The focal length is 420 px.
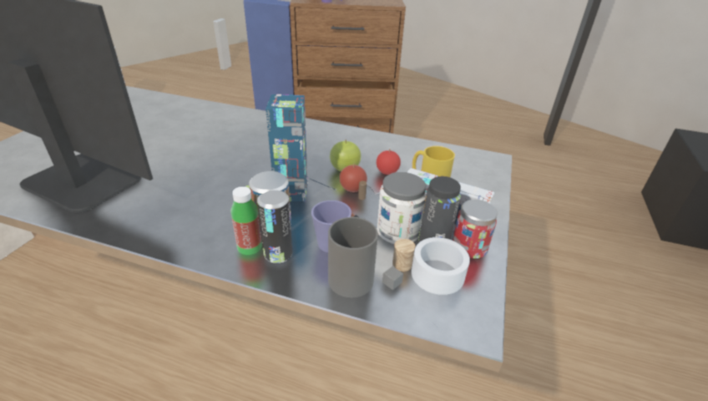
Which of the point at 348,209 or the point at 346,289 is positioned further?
the point at 348,209

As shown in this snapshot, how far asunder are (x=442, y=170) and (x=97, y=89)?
67.7 centimetres

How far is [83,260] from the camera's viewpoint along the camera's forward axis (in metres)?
1.695

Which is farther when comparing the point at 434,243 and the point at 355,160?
the point at 355,160

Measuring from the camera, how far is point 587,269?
1.754 meters

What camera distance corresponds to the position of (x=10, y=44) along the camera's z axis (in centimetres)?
79.9

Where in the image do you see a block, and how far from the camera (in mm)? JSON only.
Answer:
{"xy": [392, 277], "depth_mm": 719}

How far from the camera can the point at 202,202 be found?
916 mm

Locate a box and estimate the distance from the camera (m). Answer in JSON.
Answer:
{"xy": [288, 141], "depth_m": 0.842}

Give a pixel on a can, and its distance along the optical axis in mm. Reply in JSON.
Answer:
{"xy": [275, 225], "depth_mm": 717}

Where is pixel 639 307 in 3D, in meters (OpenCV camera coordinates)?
(1.093, 0.411, 1.594)

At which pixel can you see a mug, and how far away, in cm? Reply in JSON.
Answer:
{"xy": [351, 262], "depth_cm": 66.4}

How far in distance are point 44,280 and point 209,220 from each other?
1187mm

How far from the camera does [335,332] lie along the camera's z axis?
4.770ft

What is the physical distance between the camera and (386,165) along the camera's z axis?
100.1 cm

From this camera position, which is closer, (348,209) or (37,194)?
(348,209)

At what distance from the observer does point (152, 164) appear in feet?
3.392

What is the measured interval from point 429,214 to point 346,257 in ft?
0.634

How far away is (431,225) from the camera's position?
30.32 inches

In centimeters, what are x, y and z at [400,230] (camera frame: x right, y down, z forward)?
(8.9, 5.7, 79.7)

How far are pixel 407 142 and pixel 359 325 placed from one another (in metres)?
0.633
